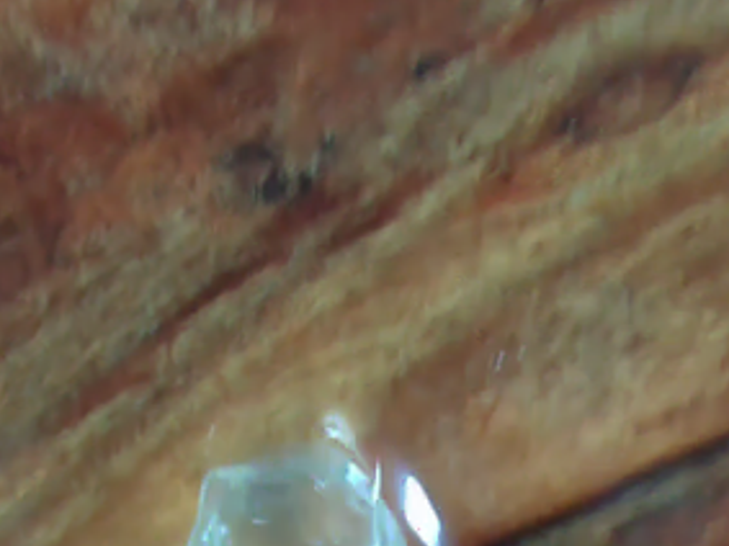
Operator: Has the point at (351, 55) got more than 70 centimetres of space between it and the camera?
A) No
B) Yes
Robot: A) No
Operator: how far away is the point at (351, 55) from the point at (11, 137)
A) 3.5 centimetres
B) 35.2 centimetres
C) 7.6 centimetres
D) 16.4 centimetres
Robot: D) 16.4 centimetres
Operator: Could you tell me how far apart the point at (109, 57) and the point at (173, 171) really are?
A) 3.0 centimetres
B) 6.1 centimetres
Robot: B) 6.1 centimetres
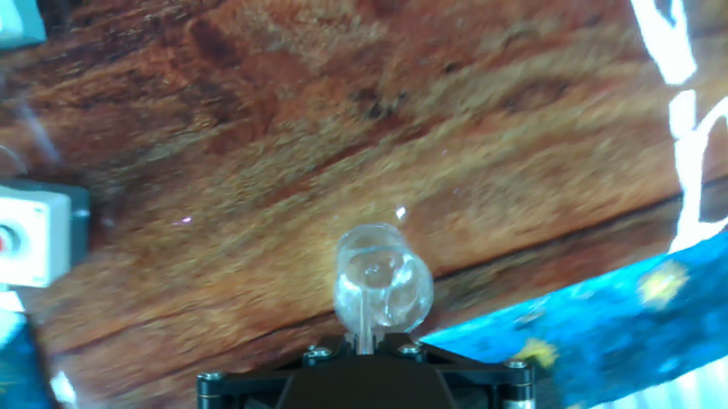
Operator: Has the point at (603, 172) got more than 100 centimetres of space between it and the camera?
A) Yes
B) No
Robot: B) No
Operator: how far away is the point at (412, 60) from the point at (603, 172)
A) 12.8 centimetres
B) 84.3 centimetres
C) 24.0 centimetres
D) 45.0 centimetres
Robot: C) 24.0 centimetres
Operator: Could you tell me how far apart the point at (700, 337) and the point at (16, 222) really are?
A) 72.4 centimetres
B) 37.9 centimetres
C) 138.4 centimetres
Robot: A) 72.4 centimetres
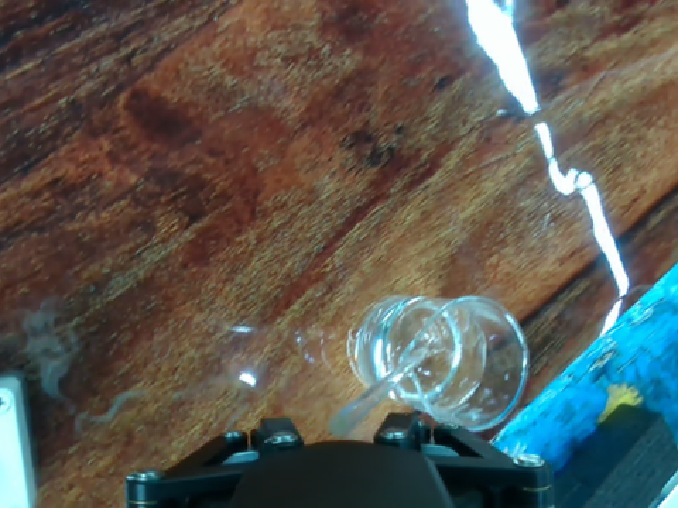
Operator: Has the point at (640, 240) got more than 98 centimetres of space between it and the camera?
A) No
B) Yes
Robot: A) No
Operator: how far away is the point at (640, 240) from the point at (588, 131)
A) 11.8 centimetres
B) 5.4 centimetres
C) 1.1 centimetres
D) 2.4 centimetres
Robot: A) 11.8 centimetres
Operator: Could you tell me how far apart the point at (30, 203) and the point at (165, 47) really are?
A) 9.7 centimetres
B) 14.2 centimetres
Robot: B) 14.2 centimetres
